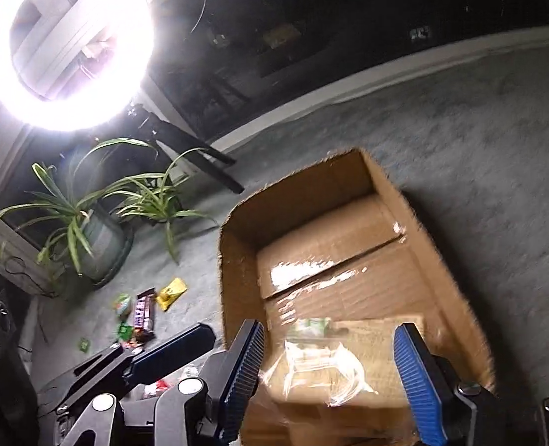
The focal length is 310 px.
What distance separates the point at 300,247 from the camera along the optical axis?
1.075ft

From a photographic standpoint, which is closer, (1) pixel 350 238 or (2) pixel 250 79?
(1) pixel 350 238

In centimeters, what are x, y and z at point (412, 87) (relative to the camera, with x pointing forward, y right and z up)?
(42.7, 21.4, 22.7)

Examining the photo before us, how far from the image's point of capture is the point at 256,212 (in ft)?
1.106

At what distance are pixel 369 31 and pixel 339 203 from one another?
337 mm

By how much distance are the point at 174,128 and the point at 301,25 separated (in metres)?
0.264

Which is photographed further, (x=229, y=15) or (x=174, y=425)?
(x=229, y=15)

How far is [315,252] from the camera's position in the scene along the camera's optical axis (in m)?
0.313

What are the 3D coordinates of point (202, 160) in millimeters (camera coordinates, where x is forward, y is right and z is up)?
(437, -107, 91)

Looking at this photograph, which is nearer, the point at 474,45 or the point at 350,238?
the point at 350,238

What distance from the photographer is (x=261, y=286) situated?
0.324 meters

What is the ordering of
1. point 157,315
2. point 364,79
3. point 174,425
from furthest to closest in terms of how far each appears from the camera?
point 364,79 > point 157,315 > point 174,425

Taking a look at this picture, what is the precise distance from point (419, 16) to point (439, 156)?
307 millimetres

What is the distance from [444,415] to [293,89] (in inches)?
21.68

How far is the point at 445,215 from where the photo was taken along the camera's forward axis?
0.266 metres

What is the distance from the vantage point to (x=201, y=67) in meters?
0.487

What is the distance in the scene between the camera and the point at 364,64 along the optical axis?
19.03 inches

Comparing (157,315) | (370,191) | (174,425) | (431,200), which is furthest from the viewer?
(157,315)

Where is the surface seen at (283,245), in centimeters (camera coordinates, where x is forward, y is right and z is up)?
(34.3, 1.0, -2.5)

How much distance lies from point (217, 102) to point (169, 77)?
0.345ft

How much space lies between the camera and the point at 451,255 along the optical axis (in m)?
0.239

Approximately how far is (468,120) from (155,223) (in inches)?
21.71

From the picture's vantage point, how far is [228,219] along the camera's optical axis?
32.9 centimetres
